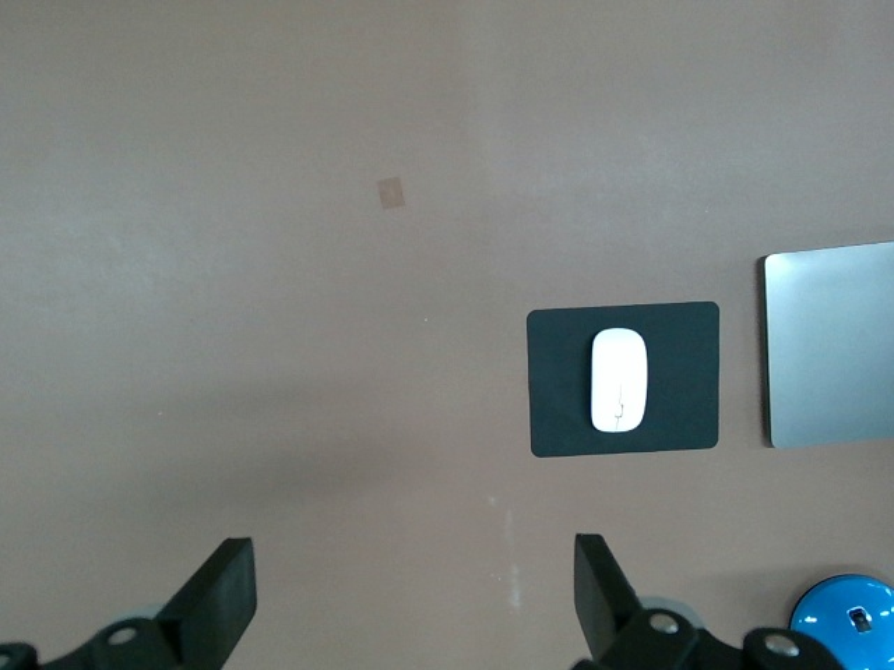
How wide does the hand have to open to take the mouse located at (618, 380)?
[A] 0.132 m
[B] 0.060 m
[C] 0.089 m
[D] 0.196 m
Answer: B
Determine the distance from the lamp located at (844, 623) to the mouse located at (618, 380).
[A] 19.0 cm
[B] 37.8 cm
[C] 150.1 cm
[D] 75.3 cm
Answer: B
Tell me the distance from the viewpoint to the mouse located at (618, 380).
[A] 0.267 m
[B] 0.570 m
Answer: B
